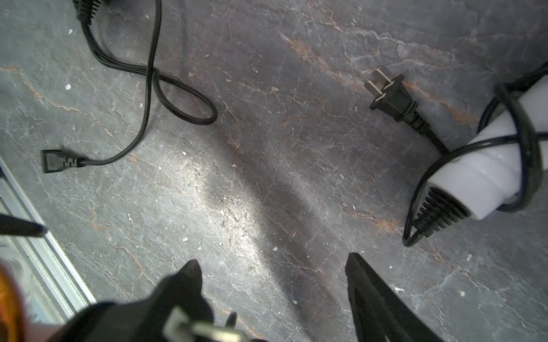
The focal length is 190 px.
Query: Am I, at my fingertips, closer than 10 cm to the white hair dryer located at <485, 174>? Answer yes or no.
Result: no
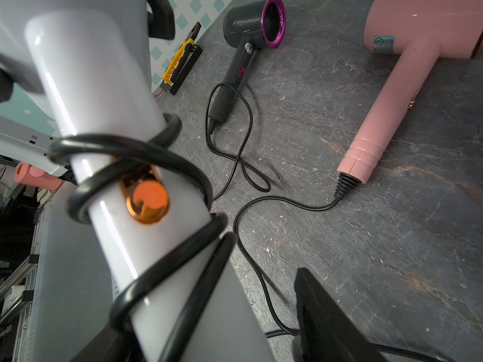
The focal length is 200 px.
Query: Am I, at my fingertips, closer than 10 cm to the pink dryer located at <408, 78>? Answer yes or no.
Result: no
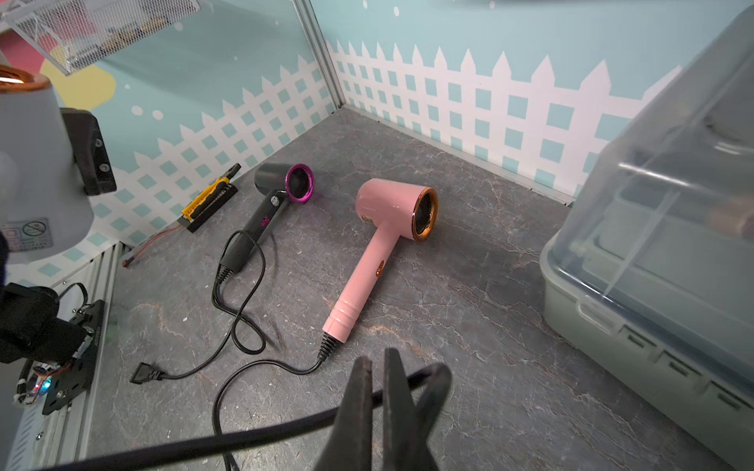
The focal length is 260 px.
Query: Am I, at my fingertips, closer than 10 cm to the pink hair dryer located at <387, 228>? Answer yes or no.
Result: no
